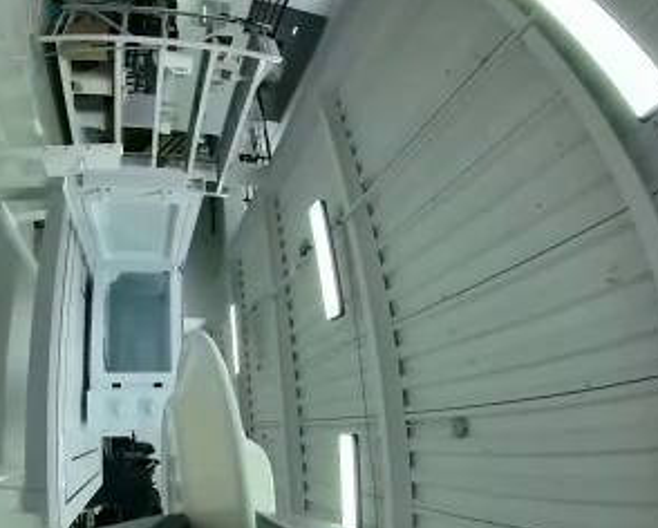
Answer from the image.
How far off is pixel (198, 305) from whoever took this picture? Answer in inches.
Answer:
about 162.6 in
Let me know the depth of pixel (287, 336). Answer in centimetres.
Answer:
about 418.2 cm
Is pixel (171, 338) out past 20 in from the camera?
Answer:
yep
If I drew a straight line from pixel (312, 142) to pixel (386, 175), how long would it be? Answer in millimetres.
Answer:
about 1436 mm
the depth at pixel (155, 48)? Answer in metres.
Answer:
about 2.570 m
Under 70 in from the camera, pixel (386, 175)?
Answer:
nope
